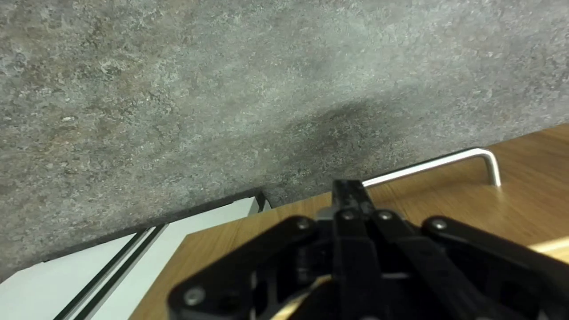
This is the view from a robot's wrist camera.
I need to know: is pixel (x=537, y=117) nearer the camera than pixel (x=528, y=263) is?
Nope.

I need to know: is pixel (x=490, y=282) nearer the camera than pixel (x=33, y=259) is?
Yep.

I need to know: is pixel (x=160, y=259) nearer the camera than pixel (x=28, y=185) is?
Yep.

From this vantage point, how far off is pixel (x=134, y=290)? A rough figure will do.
Roughly 67 cm.

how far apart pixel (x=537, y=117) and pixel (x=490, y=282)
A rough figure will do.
Roughly 109 cm.

